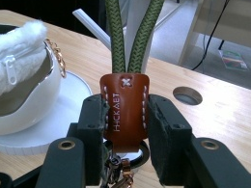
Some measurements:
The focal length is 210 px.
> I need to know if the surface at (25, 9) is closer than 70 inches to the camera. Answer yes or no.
yes
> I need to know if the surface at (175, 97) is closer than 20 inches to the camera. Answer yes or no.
yes
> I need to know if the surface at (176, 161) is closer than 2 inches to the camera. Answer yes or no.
no
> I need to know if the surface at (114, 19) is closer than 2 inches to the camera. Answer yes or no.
no
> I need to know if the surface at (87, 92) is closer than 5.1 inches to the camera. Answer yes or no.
no
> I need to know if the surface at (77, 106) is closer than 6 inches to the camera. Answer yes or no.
no
